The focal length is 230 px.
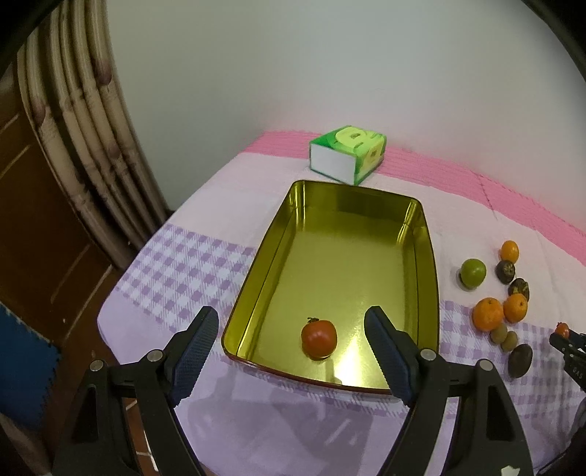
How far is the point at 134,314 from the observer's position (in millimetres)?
230

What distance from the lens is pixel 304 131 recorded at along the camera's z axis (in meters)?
0.536

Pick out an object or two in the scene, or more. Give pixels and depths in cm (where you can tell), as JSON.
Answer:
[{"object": "pink strip", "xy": [511, 194]}, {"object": "curtain", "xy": [80, 139]}, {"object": "green-and-white tissue box", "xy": [346, 154], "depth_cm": 33.3}, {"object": "gold-lined tin tray", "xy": [426, 256], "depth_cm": 22.3}]

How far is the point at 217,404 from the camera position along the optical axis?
16.7 centimetres

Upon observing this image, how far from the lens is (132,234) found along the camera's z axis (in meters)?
0.884

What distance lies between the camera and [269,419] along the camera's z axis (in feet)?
0.519

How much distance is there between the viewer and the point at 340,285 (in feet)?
0.801

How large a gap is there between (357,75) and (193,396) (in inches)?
24.18

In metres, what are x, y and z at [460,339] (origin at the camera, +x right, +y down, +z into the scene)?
(0.187, 0.100, 0.183)

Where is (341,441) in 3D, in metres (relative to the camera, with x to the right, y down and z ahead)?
(0.044, 0.167, 0.140)

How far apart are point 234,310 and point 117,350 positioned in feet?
0.604

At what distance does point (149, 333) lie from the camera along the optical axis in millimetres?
215

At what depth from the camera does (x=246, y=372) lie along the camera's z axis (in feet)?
0.619

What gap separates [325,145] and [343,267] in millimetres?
215

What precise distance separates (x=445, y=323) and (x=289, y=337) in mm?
173

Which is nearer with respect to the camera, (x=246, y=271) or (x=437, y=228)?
(x=246, y=271)

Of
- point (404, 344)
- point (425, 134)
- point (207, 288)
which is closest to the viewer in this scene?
point (404, 344)

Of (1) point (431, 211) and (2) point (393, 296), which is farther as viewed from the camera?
(1) point (431, 211)
